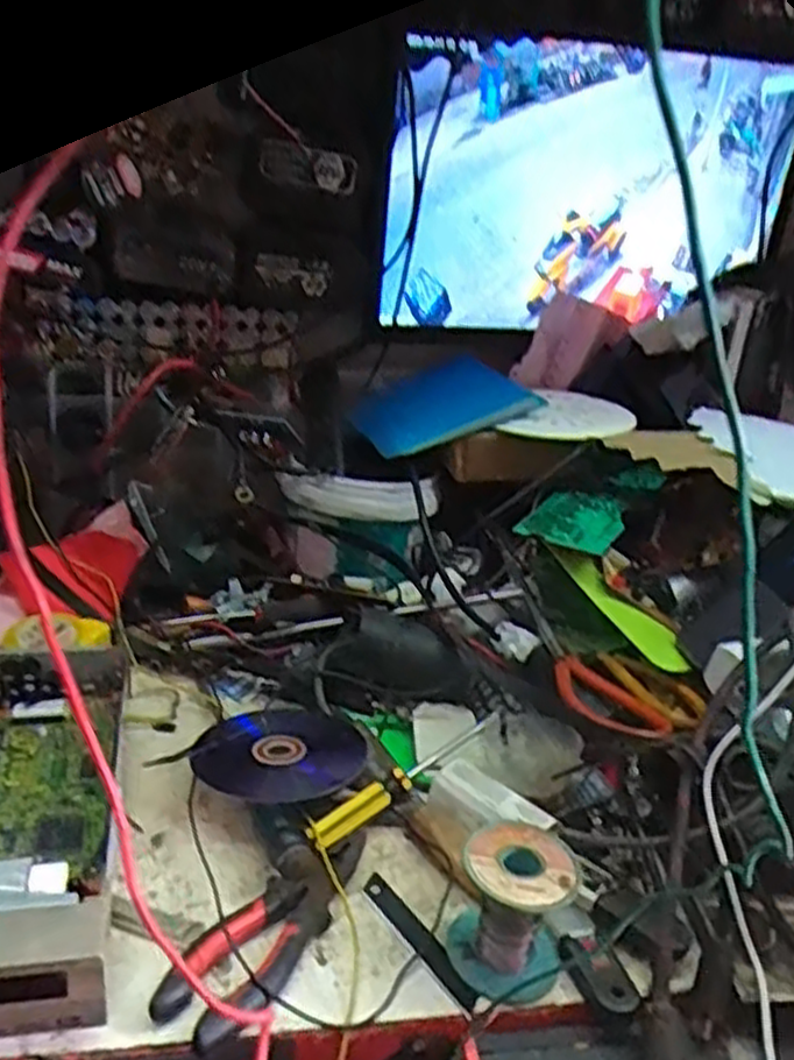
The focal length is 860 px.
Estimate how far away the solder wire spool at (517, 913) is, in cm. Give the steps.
Opposite edges: (529, 824), (489, 1000)
Real span parallel to the image plane ≈ 9.7 cm
Span in pixels = √((529 - 489)² + (1000 - 824)²) = 180 px
Depth = focal length × real span / span in pixels = 860 × 9.7 / 180 = 46.3 cm
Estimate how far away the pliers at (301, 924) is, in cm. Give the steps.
Opposite edges: (364, 847), (195, 1029)
Real span parallel to the image plane ≈ 13.5 cm
Span in pixels = √((364 - 195)² + (1029 - 847)²) = 248 px
Depth = focal length × real span / span in pixels = 860 × 13.5 / 248 = 46.8 cm
